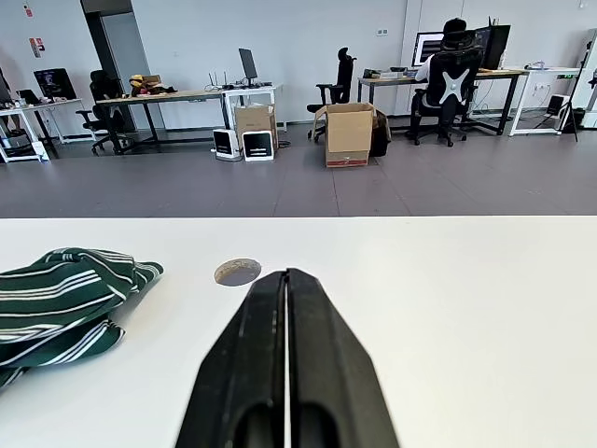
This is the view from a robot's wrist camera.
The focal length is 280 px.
Depth comparison of the small grey round disc at (238, 271) and the T-shirt at (56, 302): the farther is the small grey round disc.
Width-wise, the small grey round disc at (238, 271) comes in at 0.061 metres.
